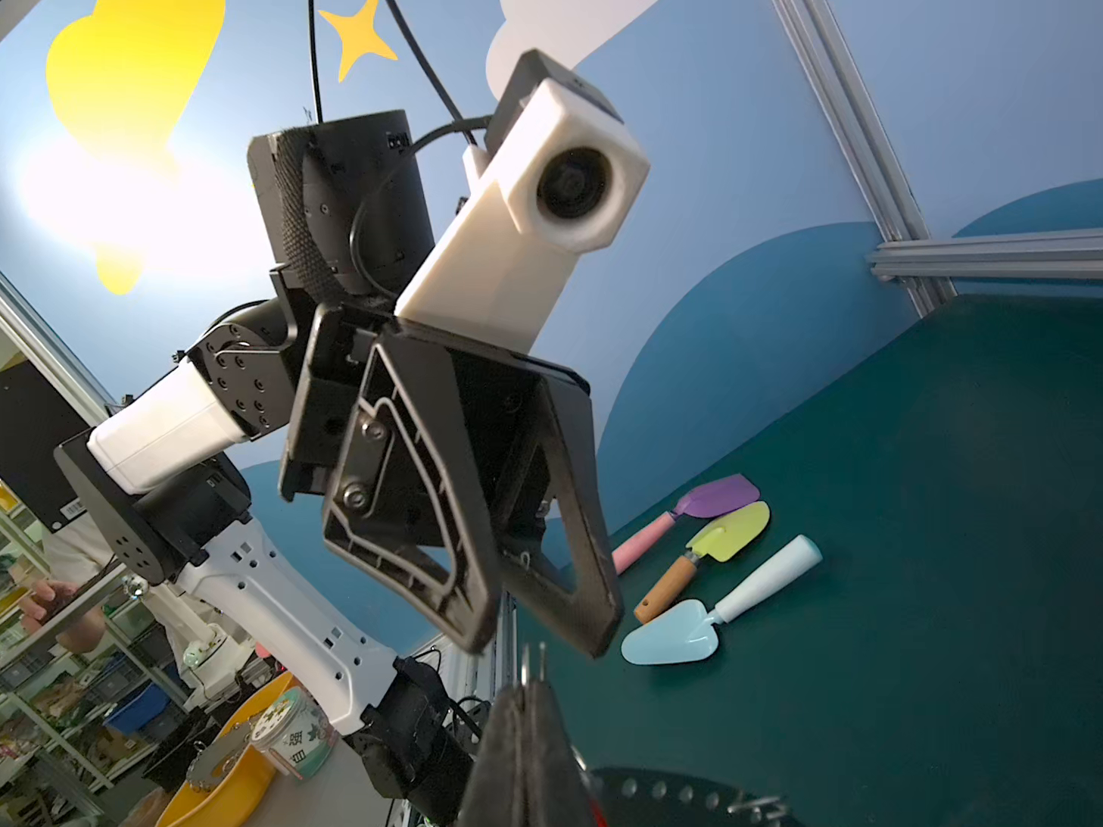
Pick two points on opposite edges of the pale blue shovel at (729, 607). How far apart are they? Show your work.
Actual span: about 19.1 cm
Edges: (637, 664), (821, 552)
Span in the image = sqrt((821 - 637)^2 + (664 - 552)^2) = 215 px
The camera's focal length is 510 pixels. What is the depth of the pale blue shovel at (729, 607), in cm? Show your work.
Distance = focal length * actual span / span in the image = 510 * 19.1 / 215 = 45.3 cm
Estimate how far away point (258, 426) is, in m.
0.30
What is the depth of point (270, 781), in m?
0.76
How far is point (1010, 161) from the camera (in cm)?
51.0
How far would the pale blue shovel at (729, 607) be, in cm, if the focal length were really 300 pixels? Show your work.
Distance = focal length * actual span / span in the image = 300 * 19.1 / 215 = 26.7 cm
